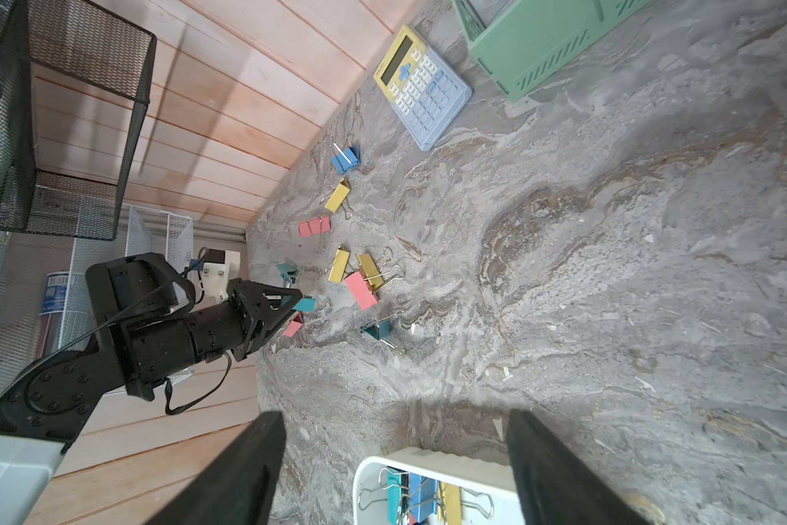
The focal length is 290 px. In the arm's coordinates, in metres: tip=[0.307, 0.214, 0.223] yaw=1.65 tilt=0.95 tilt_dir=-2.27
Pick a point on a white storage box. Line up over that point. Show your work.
White storage box: at (372, 467)
Spot straight below the gripper: (579, 352)
Error right in the image ≈ -0.190 m
Error up in the image ≈ -0.126 m
Image right, in the arm's axes = (cos(yaw), sin(yaw)) = (cos(1.65), sin(1.65)) = (-0.079, 0.997)
Image up, in the arm's axes = (-sin(yaw), cos(yaw)) = (-0.997, -0.079)
Move = error right · image right + error up · image up = -0.190 · (-0.079, 0.997) + (-0.126) · (-0.997, -0.079) = (0.141, -0.179) m
Target = tip + move = (0.307, 0.214) + (0.141, -0.179) = (0.448, 0.035) m
Distance to move = √(0.141² + (-0.179)²) = 0.228 m
Already lined up (within 0.02 m)? 0.228 ≥ 0.02, so no
